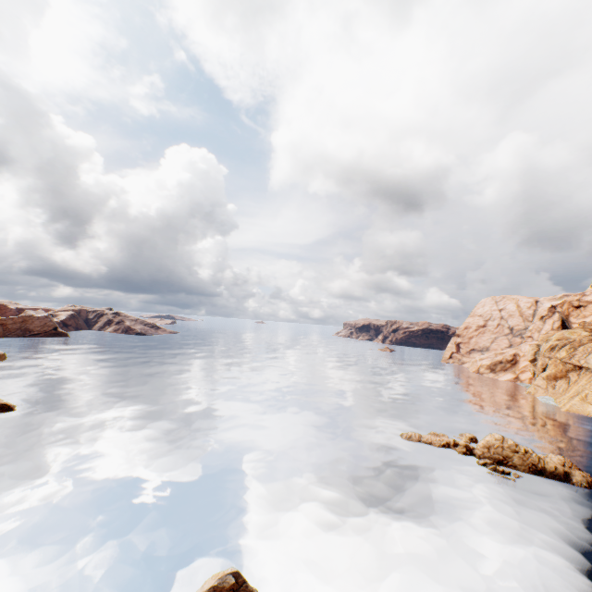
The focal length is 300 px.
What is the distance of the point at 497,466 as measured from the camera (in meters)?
28.8

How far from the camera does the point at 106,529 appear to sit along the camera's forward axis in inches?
703

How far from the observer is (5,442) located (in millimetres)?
27359

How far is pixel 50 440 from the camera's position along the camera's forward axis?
28375 mm

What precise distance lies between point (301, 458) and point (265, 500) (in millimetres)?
7414

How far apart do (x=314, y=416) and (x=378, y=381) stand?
3185 centimetres

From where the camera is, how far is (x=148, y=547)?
55.2 feet

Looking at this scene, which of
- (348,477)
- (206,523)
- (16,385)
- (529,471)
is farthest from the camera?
(16,385)

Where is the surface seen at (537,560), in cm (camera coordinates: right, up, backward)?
(1471, -1606, -1800)

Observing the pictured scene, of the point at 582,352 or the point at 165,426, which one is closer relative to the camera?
the point at 165,426

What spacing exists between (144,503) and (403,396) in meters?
47.1

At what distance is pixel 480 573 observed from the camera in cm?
1664

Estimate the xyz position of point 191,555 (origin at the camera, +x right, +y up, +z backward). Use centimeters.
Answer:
(-578, -1442, -1645)

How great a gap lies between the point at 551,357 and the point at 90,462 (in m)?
86.3

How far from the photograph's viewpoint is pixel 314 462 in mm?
28047

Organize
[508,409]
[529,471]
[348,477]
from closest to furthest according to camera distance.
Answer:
[348,477], [529,471], [508,409]

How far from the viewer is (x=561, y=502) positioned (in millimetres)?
24359

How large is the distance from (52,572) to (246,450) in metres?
16.2

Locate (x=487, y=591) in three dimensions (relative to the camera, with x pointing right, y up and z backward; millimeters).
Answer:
(10038, -15530, -15555)

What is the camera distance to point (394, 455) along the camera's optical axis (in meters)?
30.7

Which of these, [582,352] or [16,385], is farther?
[582,352]

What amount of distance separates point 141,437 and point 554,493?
3877cm

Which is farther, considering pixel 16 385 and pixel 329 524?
pixel 16 385
